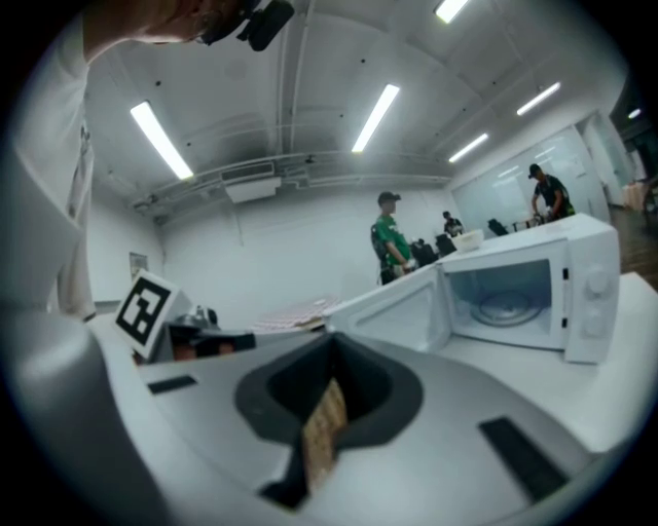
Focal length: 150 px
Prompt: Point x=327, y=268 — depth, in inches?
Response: 124.3

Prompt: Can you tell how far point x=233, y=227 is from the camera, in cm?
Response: 284.5

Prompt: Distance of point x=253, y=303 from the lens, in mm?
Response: 2717

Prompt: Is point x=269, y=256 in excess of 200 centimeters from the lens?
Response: Yes.

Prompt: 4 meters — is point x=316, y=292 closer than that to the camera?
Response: Yes.

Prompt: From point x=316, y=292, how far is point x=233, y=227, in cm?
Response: 215.8

